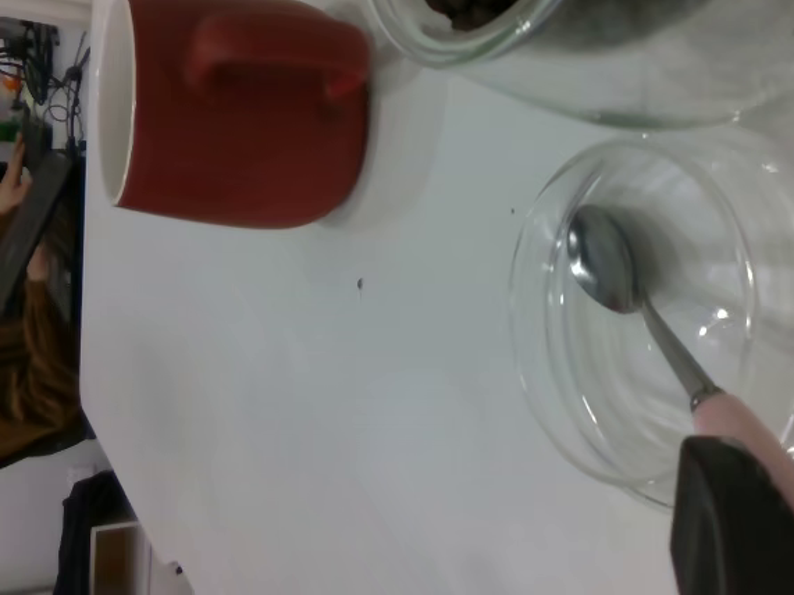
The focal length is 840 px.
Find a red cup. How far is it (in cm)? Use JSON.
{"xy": [232, 91], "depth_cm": 28.7}
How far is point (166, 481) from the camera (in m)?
0.60
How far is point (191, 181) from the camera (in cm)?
30.0
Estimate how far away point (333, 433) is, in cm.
35.8
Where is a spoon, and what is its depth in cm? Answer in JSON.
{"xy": [604, 267], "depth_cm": 20.3}
